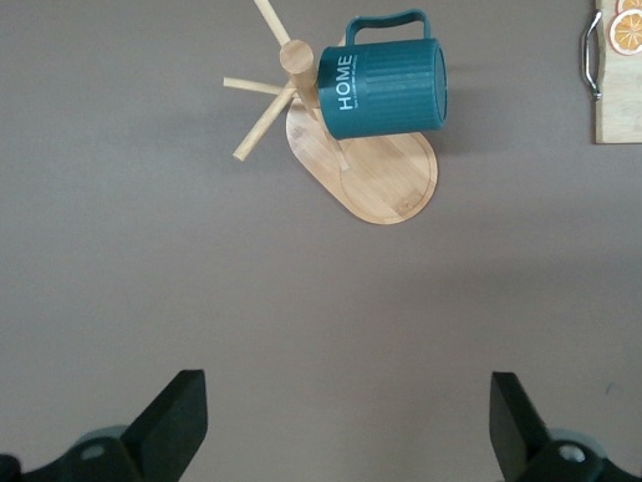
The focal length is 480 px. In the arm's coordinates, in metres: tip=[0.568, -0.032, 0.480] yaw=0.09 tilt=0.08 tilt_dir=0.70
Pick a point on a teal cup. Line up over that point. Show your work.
Teal cup: pixel (381, 89)
Where the gripper would land: (346, 250)
Error right in the image ≈ 0.030 m
Error up in the image ≈ 0.157 m
Image right, in the arm's axes = (cos(yaw), sin(yaw)) = (cos(0.09), sin(0.09)) = (0.996, 0.090)
Image up, in the arm's axes = (-sin(yaw), cos(yaw)) = (-0.090, 0.996)
Move = error right · image right + error up · image up = 0.030 · (0.996, 0.090) + 0.157 · (-0.090, 0.996) = (0.016, 0.159) m
Target = tip + move = (0.568, -0.032) + (0.016, 0.159) = (0.584, 0.127) m
Length of the move = √(0.016² + 0.159²) = 0.160 m
Lined up to begin with (within 0.02 m)? 0.160 ≥ 0.02, so no
